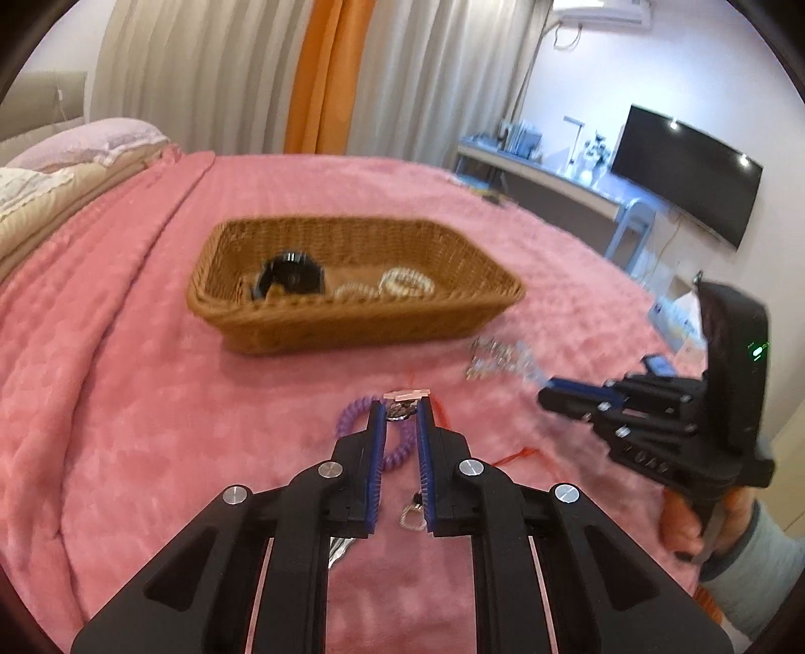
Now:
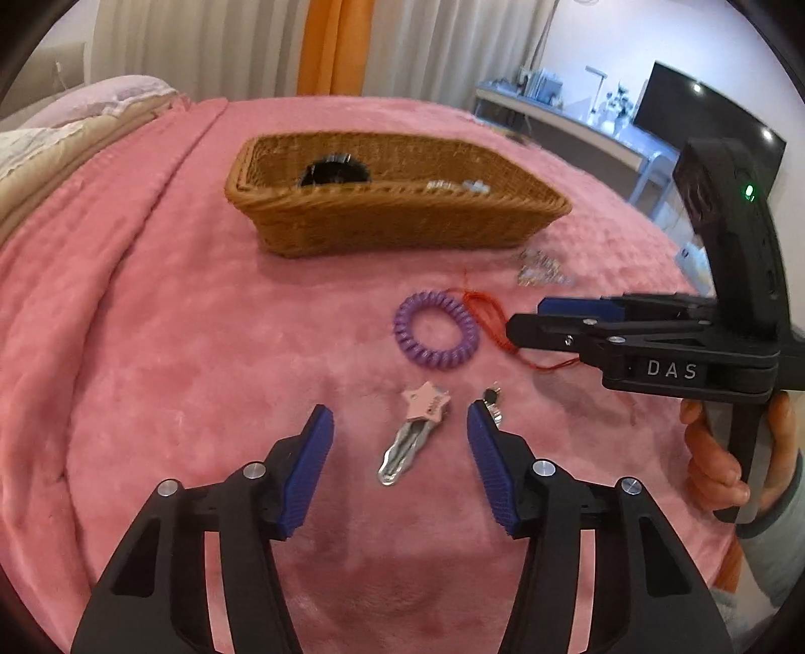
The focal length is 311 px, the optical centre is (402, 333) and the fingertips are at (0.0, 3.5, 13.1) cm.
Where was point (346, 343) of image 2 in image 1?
[292, 448]
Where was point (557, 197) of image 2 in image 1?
[512, 283]
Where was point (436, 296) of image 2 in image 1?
[377, 401]
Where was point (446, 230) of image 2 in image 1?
[395, 329]
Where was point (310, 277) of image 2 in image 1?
[266, 379]
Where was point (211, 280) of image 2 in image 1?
[180, 373]
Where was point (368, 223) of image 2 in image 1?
[319, 327]
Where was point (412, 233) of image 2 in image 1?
[363, 333]
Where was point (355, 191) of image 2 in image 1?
[300, 306]
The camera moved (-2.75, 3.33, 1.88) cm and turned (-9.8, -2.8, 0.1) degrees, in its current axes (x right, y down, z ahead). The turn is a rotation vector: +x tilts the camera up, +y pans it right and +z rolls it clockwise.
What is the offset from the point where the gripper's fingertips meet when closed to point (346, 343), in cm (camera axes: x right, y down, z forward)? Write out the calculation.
Match in image 1: (292, 448)
Lens distortion: too large to triangulate
Depth ≈ 16.5 cm
Right of the camera = (x − centre x) × depth / focal length = (346 − 402) × 16.5 / 311 = -3.0 cm
Down from the camera = (y − centre y) × depth / focal length = (343 − 333) × 16.5 / 311 = 0.5 cm
From the fingertips = (right, down, depth) − fingertips = (-3.0, 0.5, 16.5) − (0.0, 3.5, 13.1) = (-3.0, -3.0, 3.4) cm
Would the fingertips close on that exact spot? no
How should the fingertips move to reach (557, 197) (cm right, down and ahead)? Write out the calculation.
Match in image 1: (512, 283)
Lens distortion: too large to triangulate
Depth ≈ 25.0 cm
Right of the camera ≈ 14.9 cm
Down from the camera ≈ -13.0 cm
From the fingertips = (right, down, depth) − fingertips = (14.9, -13.0, 25.0) − (0.0, 3.5, 13.1) = (14.9, -16.5, 11.9) cm
Would the fingertips close on that exact spot? no
